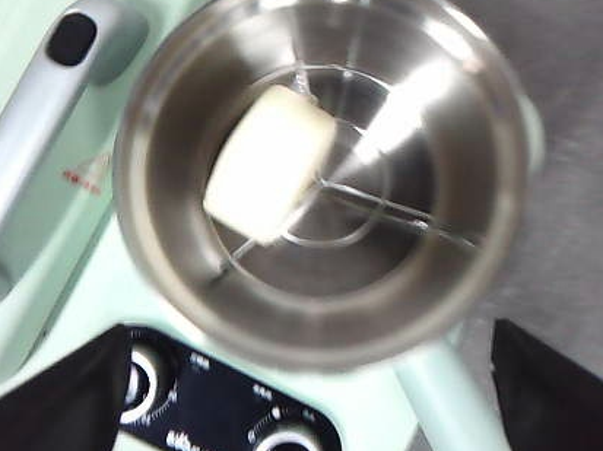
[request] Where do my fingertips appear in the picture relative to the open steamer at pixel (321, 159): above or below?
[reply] below
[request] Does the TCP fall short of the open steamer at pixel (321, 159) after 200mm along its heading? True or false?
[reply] false
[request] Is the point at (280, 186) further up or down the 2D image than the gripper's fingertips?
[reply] up
